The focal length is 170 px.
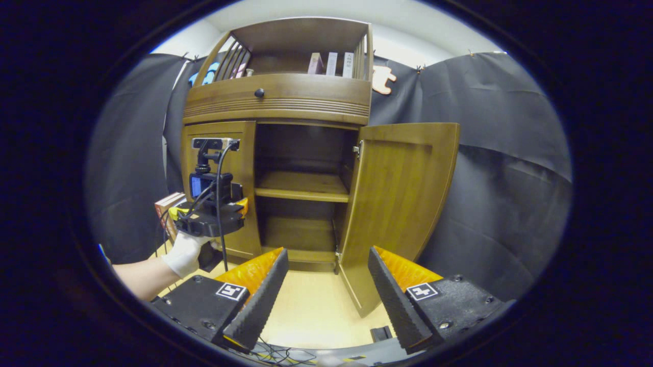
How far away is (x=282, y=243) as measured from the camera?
609mm

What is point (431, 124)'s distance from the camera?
0.168 metres

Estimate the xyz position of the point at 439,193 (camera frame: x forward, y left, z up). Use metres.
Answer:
(0.163, -0.134, -0.008)

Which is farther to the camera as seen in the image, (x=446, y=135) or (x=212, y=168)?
(x=212, y=168)

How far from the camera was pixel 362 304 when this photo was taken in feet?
1.144

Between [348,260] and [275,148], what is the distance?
0.598 m

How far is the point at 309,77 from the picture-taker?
1.100 ft

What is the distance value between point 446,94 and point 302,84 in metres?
0.893

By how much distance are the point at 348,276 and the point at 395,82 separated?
131.0 cm

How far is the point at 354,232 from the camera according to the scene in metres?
0.432

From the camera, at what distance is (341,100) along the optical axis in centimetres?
36.1

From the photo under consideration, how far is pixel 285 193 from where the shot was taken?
17.91 inches

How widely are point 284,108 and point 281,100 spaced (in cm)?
3.1

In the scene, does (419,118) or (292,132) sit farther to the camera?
(419,118)

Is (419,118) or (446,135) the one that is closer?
(446,135)

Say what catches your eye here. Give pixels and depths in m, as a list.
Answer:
- brown wooden shoe cabinet (277, 99): 0.347 m
- pale floor (310, 305): 0.410 m

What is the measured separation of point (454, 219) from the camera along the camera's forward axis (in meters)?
0.647

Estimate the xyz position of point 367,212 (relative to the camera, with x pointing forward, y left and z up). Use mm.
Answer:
(362, -89, -64)
